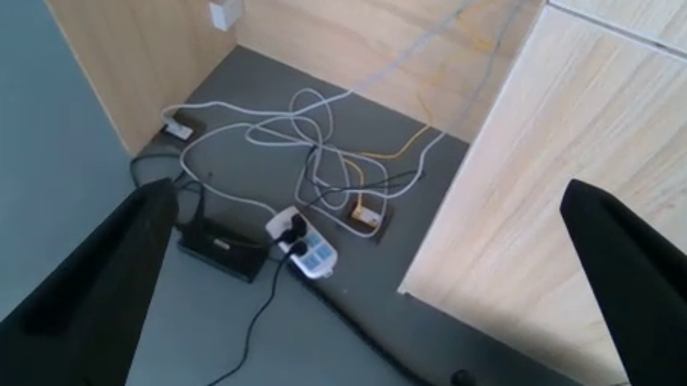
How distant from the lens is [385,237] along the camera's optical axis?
1021 millimetres

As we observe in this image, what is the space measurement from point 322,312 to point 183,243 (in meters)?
0.30

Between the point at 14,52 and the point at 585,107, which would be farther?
the point at 14,52

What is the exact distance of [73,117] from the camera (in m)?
1.08

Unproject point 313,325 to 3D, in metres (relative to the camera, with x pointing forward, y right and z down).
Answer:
(0.921, -0.058, 0.251)

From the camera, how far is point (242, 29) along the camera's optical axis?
1174mm

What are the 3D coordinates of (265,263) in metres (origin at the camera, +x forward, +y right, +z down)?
(0.967, -0.156, 0.140)

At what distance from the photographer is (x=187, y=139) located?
1074mm

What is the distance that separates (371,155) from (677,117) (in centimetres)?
71.0

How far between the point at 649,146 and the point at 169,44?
87.2 centimetres

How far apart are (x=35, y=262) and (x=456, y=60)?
2.921 feet

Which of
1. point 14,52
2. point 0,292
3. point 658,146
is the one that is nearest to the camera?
point 658,146

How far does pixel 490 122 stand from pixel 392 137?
1.995 ft

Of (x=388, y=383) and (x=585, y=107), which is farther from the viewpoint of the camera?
(x=388, y=383)

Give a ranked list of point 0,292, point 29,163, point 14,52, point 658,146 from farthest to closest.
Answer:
point 14,52, point 29,163, point 0,292, point 658,146

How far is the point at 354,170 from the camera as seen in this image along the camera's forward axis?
1.08 metres

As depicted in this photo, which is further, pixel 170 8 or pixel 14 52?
pixel 14 52

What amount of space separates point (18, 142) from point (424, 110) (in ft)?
2.87

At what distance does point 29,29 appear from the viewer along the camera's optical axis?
119.3cm

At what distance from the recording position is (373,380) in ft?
2.90

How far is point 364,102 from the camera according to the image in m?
1.16

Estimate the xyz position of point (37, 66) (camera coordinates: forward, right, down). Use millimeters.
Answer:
(1143, -712, -294)

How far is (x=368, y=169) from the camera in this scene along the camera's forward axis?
3.546 ft
